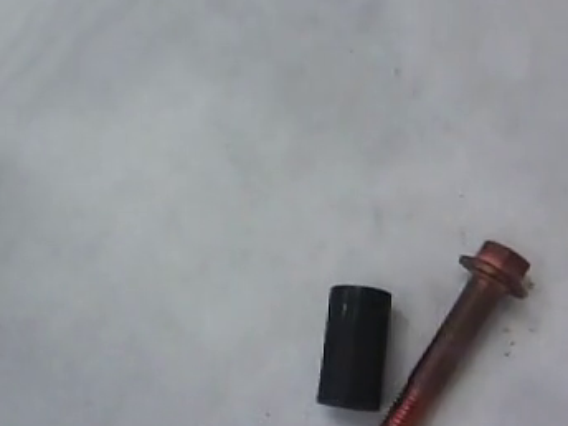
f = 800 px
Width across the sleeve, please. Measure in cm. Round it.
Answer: 2cm
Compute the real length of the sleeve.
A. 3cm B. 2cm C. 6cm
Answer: A
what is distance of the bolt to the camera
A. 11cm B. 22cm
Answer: B
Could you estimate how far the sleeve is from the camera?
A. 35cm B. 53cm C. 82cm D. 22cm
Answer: D
